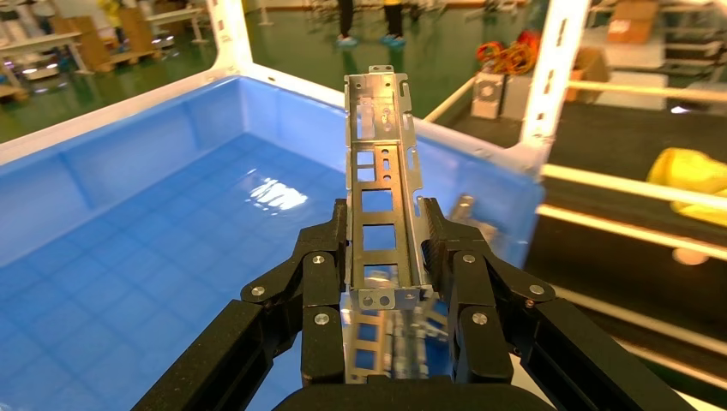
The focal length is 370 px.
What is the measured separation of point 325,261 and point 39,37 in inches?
214.58

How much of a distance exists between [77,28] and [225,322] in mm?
5217

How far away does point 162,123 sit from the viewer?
0.376 metres

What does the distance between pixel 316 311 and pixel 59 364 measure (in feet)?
0.822

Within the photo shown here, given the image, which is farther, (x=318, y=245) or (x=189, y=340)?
(x=189, y=340)

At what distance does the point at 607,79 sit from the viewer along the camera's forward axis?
1493 millimetres

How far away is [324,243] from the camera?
0.128m

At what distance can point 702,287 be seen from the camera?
3.723 ft

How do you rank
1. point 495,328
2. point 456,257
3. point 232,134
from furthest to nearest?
point 232,134
point 456,257
point 495,328

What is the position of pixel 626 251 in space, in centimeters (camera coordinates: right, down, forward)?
(88.7, 14.0, 125.4)

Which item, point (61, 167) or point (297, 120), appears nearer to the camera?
point (61, 167)

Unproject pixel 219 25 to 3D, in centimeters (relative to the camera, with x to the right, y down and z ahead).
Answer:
(-22.1, -28.2, 56.4)

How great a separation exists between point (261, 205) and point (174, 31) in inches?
214.10

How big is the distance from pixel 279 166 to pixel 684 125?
142.2 cm

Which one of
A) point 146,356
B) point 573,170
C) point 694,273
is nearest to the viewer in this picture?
point 146,356

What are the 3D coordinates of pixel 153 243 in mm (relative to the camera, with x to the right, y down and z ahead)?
(-185, 30, 326)

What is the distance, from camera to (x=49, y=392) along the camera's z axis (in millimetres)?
230

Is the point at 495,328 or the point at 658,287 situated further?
the point at 658,287

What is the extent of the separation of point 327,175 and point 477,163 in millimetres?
166

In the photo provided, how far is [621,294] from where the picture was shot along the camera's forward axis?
3.647 ft

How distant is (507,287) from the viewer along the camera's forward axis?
0.108 m

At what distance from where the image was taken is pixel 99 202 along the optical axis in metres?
0.344

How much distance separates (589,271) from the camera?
117.9 cm
